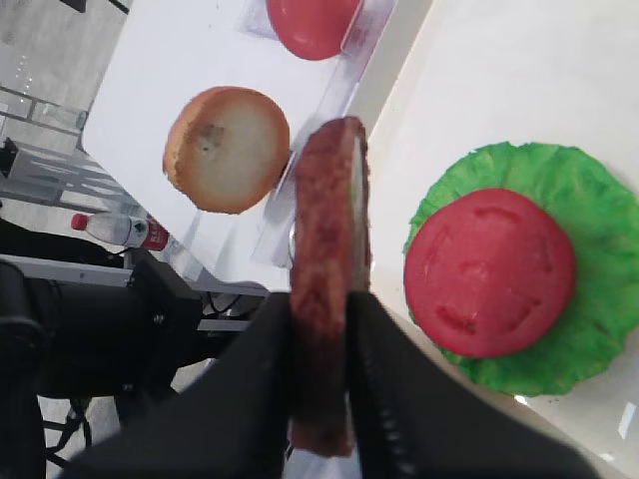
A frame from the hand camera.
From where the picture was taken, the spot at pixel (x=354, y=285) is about 11.9cm away.
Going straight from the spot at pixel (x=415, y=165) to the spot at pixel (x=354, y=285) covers 21.0cm.
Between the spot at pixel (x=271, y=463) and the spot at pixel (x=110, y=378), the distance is 41.8cm.
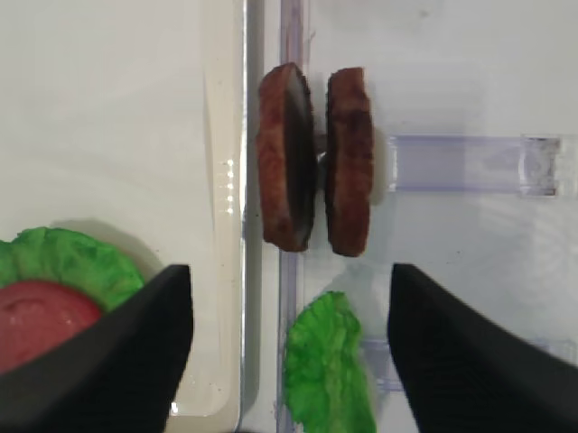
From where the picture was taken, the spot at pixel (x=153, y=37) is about 26.1cm away.
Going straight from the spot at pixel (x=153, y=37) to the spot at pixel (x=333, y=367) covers 21.6cm.
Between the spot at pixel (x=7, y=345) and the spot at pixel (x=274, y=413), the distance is 15.9cm.
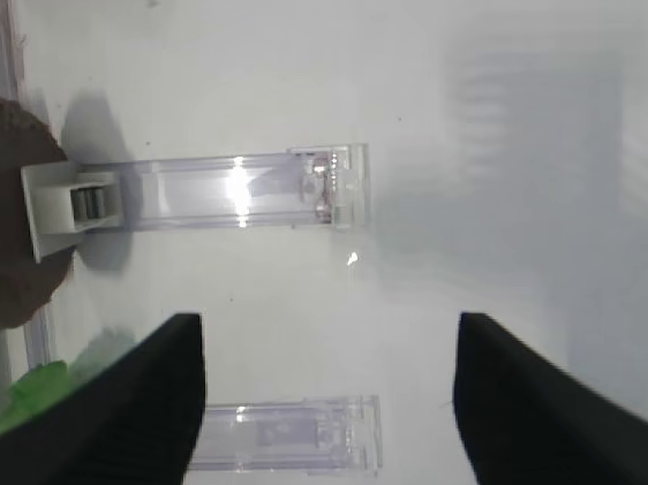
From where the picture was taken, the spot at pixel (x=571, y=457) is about 6.9cm away.
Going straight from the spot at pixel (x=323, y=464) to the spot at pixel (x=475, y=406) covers 20.5cm.
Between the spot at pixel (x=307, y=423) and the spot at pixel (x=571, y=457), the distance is 23.2cm.
